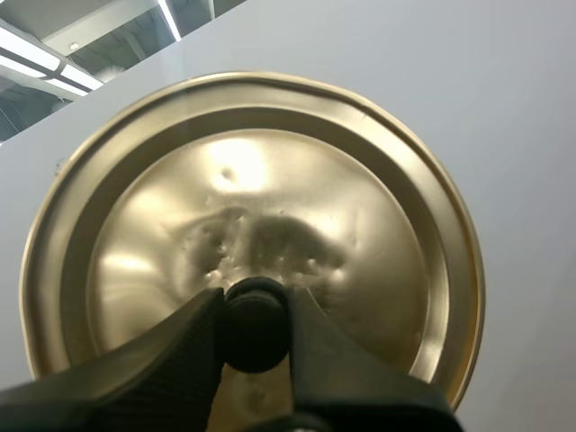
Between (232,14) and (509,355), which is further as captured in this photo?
(509,355)

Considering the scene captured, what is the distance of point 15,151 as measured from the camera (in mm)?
386

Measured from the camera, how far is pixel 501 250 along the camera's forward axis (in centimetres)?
41.8

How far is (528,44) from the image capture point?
0.396 metres

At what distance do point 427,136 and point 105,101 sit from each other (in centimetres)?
36.3

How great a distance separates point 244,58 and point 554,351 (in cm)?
54.0

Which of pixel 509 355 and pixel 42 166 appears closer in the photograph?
pixel 42 166

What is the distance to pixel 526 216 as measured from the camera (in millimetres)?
416

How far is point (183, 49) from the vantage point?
0.386 meters

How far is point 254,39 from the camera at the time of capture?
388 millimetres

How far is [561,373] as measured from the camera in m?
0.467

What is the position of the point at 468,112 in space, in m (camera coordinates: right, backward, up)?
(0.198, -0.396, 0.117)

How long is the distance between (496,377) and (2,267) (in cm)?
61.7

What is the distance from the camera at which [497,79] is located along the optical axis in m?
0.396

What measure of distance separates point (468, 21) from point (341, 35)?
14.6 centimetres

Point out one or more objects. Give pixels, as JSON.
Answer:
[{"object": "gold lid", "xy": [271, 207]}]

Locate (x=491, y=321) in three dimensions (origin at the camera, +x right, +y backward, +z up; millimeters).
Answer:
(247, -434, -134)
